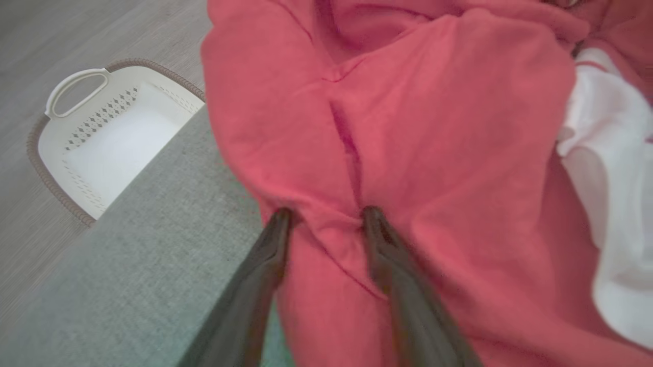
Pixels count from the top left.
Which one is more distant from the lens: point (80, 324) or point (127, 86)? point (127, 86)
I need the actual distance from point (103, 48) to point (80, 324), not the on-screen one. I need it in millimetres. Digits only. 847
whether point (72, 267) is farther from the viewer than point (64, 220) Nope
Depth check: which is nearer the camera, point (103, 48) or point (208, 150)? point (208, 150)
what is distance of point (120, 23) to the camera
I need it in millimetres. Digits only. 664
